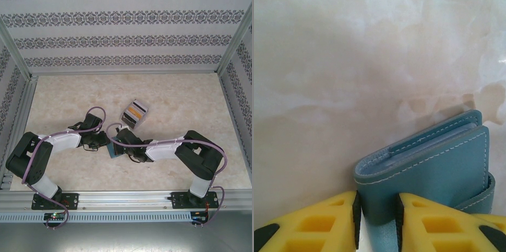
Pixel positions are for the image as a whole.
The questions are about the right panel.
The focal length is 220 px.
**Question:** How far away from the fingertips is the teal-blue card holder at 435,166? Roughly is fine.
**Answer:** 3cm

